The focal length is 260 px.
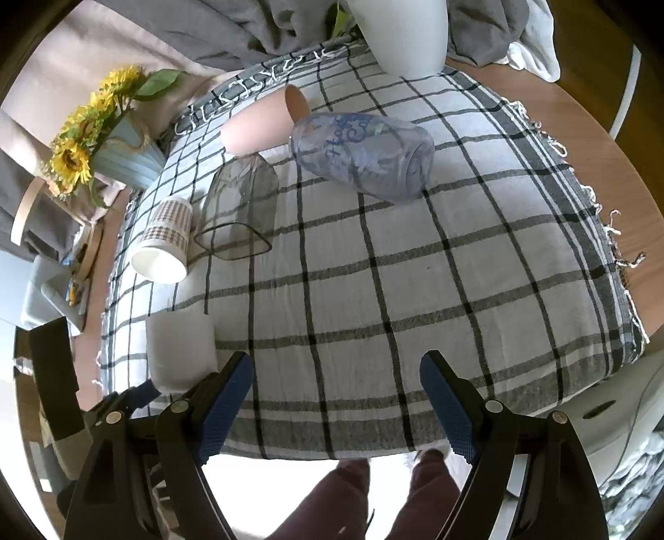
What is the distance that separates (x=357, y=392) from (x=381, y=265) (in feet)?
0.317

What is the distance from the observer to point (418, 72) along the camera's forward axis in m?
0.268

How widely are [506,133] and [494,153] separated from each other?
1.70 inches

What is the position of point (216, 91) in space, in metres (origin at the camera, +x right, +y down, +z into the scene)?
(-0.254, -0.412, 0.382)

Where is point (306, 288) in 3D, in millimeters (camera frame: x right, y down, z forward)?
(-24, 2, 210)

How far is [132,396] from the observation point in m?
0.155

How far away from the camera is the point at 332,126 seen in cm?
17.5

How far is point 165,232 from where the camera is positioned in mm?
230

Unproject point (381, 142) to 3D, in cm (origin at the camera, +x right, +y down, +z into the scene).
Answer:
(3.2, -9.9, 15.6)

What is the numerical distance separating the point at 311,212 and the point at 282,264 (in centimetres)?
5.7

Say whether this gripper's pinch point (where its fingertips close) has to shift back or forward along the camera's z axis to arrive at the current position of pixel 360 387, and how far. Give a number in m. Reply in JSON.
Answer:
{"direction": "forward", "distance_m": 0.042}

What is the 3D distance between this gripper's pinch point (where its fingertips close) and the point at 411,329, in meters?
0.069

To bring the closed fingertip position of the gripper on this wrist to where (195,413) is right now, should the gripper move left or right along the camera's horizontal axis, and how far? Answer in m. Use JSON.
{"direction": "left", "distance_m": 0.047}

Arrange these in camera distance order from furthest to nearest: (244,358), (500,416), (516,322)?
1. (516,322)
2. (244,358)
3. (500,416)

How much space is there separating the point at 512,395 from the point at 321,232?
203 mm

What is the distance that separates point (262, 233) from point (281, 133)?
135 mm

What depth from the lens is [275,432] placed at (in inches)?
6.97

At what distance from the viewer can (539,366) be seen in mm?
133

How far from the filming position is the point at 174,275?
262mm

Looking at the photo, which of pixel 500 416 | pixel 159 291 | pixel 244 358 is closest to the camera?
pixel 500 416

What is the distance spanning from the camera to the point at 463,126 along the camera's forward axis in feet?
0.708

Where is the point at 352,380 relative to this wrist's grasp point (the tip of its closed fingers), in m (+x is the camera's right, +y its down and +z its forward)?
(0.011, 0.031, 0.045)

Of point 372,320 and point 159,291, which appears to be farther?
point 159,291

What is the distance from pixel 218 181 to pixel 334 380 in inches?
8.34

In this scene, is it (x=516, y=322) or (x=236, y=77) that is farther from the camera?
(x=236, y=77)

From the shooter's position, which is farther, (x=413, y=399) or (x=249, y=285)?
(x=249, y=285)

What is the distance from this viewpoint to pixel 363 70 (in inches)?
12.27
